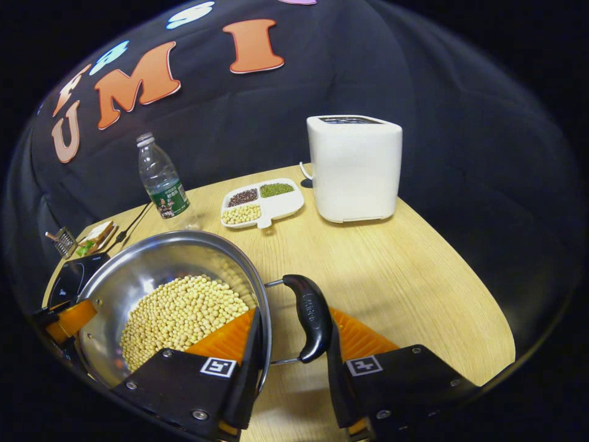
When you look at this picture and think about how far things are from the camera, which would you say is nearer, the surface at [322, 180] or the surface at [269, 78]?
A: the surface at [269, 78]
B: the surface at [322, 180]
B
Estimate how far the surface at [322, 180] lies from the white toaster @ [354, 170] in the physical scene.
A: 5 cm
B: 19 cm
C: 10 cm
A
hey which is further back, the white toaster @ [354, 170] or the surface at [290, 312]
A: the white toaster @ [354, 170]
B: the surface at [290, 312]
A
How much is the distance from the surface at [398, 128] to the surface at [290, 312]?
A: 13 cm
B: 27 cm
B
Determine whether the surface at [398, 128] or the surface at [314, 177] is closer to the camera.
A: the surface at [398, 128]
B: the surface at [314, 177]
A
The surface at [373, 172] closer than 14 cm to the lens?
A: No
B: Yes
A
